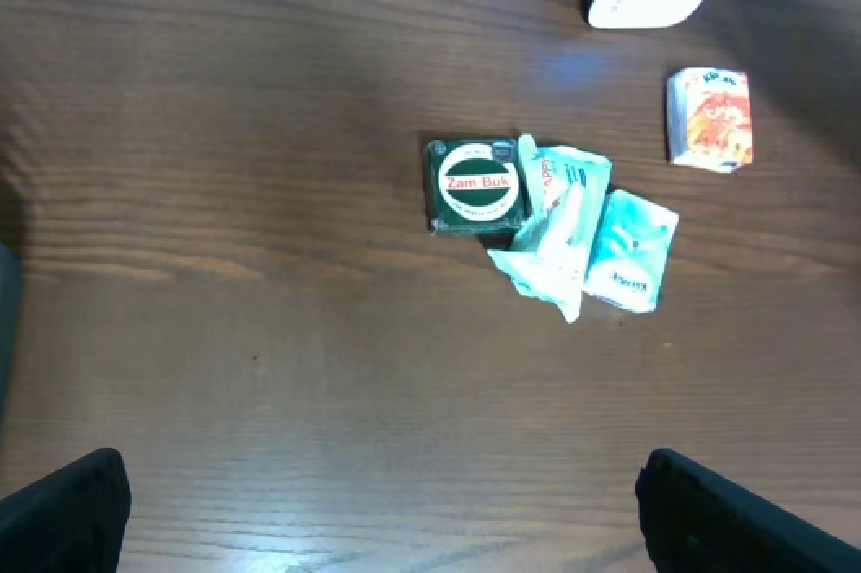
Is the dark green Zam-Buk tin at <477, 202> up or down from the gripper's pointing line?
down

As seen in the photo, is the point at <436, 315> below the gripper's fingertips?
No.

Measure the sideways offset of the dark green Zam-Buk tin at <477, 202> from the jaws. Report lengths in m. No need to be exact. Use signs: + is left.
-0.07

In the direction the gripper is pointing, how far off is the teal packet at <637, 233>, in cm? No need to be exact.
27

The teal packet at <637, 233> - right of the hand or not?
Yes.

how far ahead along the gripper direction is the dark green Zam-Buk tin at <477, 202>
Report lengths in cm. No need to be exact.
28

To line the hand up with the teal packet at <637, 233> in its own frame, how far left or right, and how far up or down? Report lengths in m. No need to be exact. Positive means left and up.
[-0.18, -0.05]

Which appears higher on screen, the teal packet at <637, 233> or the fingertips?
The teal packet at <637, 233>.

